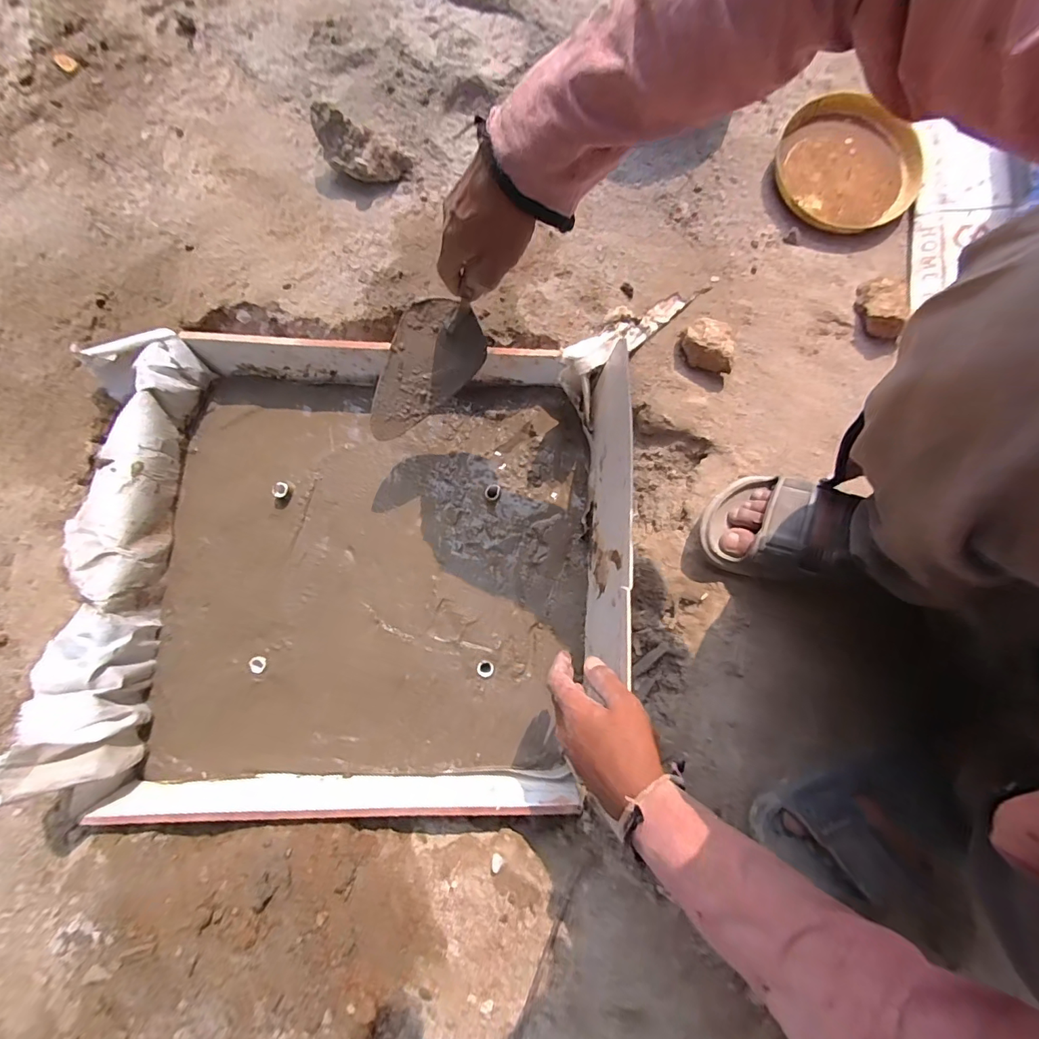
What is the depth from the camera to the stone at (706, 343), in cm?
54.4
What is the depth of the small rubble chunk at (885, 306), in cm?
55.5
